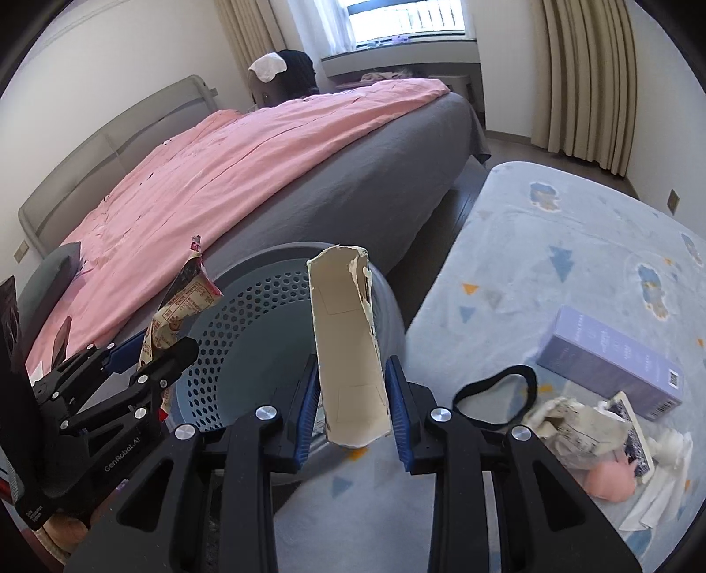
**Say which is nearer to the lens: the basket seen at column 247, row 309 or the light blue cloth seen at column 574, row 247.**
The light blue cloth

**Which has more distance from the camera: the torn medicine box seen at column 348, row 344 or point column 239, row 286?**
Point column 239, row 286

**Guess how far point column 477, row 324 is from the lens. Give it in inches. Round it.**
8 in

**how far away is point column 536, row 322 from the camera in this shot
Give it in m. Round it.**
0.20 m

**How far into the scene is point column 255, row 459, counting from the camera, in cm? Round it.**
6 cm

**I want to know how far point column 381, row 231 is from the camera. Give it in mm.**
547 mm

